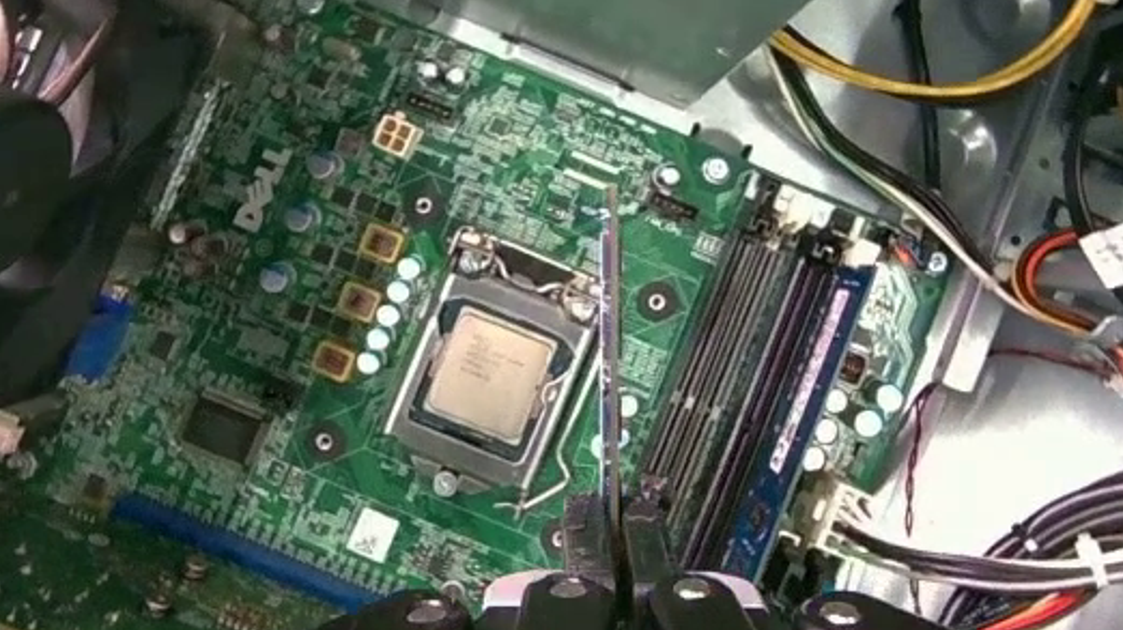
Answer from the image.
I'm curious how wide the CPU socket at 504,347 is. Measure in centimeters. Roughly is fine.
4 cm

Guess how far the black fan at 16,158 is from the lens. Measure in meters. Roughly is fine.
0.15 m.

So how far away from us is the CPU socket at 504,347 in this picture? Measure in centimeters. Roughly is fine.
It's about 25 cm away.

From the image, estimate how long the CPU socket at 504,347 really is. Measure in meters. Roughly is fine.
0.07 m, roughly.

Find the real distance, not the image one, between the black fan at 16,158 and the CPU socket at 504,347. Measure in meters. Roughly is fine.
About 0.13 m apart.

